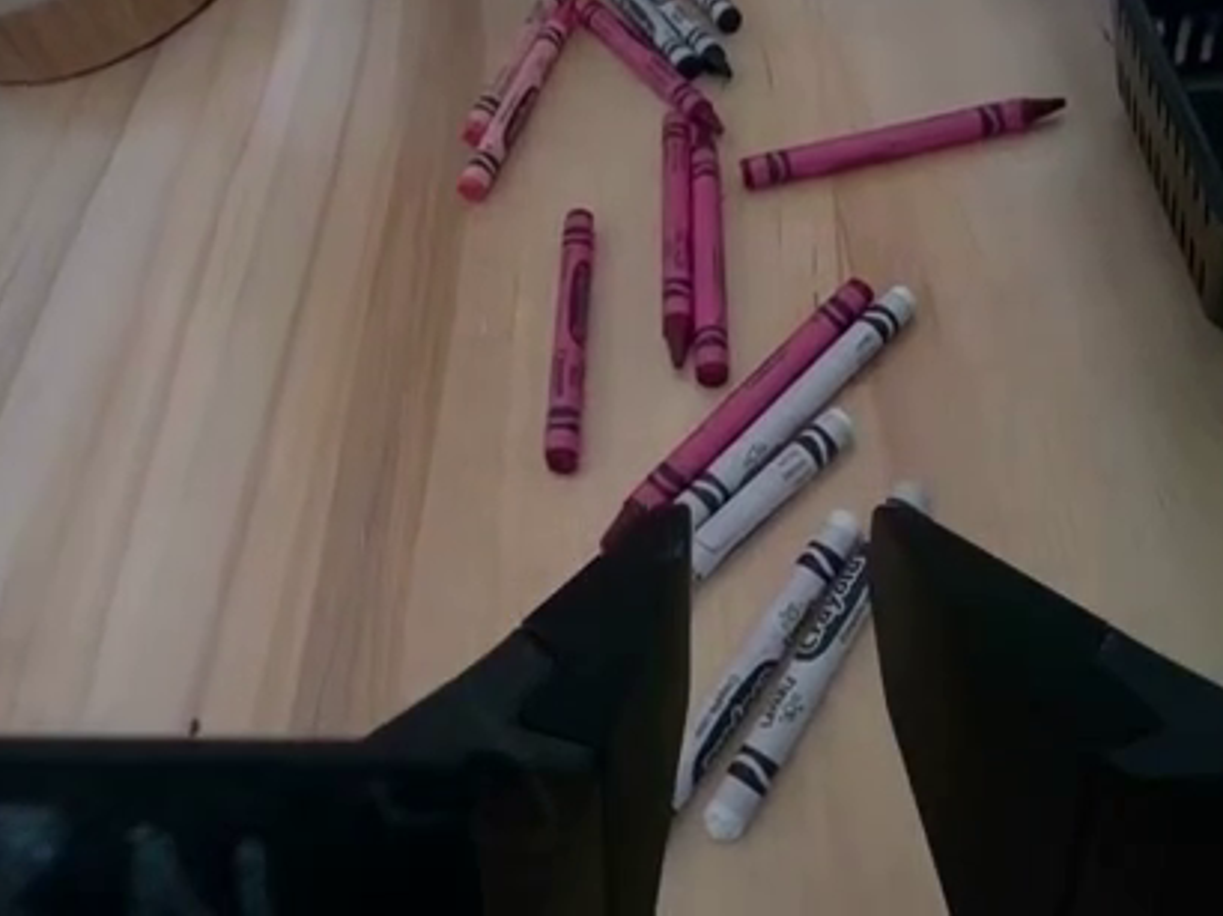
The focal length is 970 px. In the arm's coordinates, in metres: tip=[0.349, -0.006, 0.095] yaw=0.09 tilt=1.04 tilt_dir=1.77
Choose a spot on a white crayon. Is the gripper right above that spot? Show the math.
White crayon: pixel (783, 669)
Spot straight below the gripper: (856, 799)
Gap right in the picture ~ -0.012 m
Gap up in the picture ~ 0.025 m
Picture right, in the arm's axes = (cos(yaw), sin(yaw)) = (cos(0.09), sin(0.09)) = (0.996, 0.090)
Picture up, in the arm's axes = (-sin(yaw), cos(yaw)) = (-0.090, 0.996)
Move = gap right * picture right + gap up * picture up = -0.012 * (0.996, 0.090) + 0.025 * (-0.090, 0.996) = (-0.014, 0.024) m
Target = tip + move = (0.349, -0.006) + (-0.014, 0.024) = (0.335, 0.018) m
Length of the move = sqrt((-0.014)**2 + 0.024**2) = 0.028 m
Lined up (within 0.02 m)? 0.028 >= 0.02, so no
